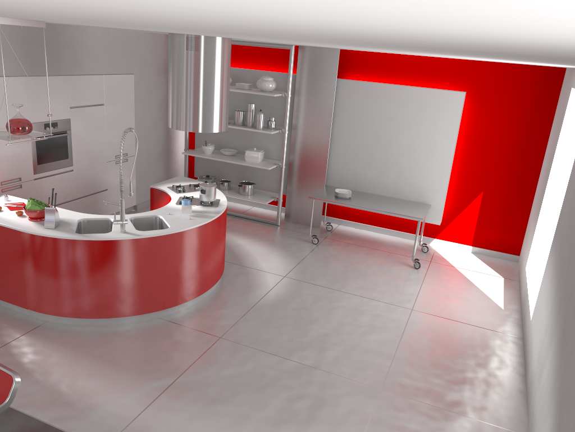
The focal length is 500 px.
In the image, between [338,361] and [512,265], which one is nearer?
[338,361]

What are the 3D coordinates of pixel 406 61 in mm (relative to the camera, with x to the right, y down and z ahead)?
(1631, -2115, 6807)

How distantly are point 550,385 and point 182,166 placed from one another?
263 inches

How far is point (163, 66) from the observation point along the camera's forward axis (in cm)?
760

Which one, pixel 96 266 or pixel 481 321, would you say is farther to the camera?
pixel 481 321

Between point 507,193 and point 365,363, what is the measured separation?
3.68 metres

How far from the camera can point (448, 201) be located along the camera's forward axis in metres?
7.09

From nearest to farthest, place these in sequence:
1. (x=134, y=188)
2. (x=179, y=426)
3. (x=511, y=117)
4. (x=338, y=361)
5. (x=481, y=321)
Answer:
(x=179, y=426)
(x=338, y=361)
(x=481, y=321)
(x=511, y=117)
(x=134, y=188)

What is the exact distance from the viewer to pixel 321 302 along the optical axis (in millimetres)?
5361

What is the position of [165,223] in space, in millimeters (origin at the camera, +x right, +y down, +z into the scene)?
(-1183, 68, 4822)

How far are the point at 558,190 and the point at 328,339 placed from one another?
317cm

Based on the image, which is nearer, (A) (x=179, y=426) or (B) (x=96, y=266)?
(A) (x=179, y=426)

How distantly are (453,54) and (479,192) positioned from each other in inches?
163

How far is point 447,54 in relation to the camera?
11.9 feet

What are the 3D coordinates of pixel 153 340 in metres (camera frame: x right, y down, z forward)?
(-1.19, 1.11, 4.43)

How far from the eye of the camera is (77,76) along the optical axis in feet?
20.0

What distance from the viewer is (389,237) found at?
7478mm

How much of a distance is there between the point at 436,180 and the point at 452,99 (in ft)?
3.53

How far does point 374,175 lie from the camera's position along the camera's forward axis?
7100 mm

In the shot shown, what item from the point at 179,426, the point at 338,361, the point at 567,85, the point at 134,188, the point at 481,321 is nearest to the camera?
the point at 179,426

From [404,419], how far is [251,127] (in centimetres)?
460

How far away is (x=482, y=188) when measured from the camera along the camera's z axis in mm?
6864

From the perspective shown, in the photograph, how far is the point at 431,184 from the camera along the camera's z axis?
682cm
